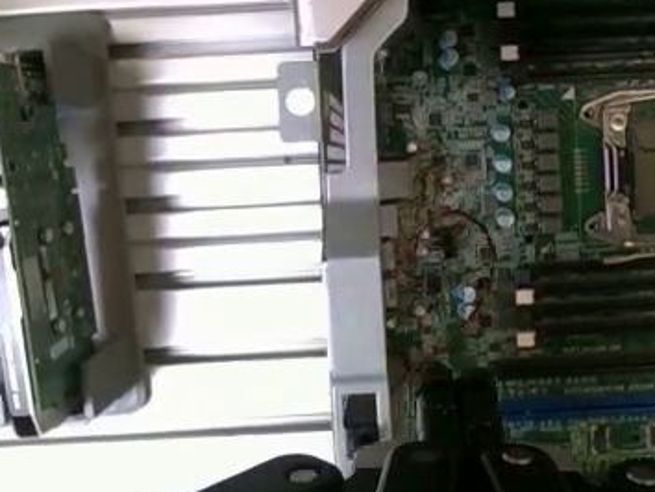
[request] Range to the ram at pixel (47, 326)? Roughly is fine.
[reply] ~33 centimeters
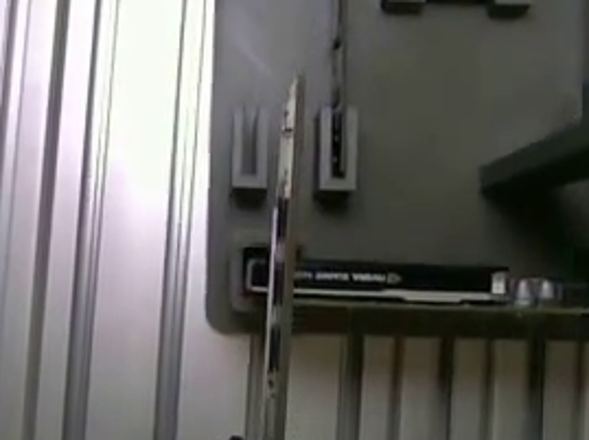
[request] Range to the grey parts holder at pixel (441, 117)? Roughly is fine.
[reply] ~38 centimeters
